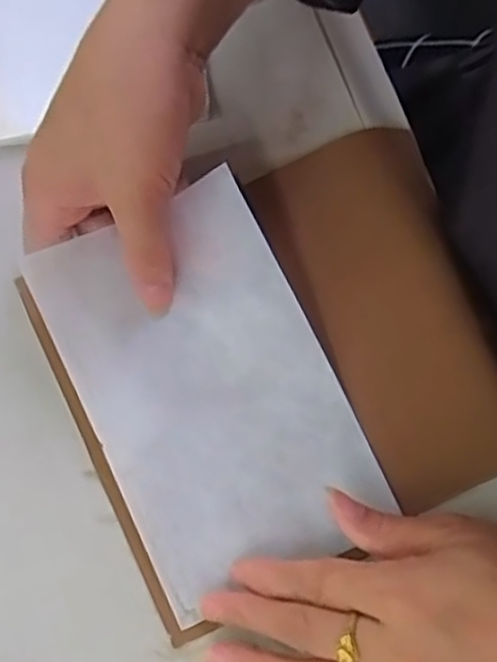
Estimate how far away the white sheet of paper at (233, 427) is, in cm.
31.4
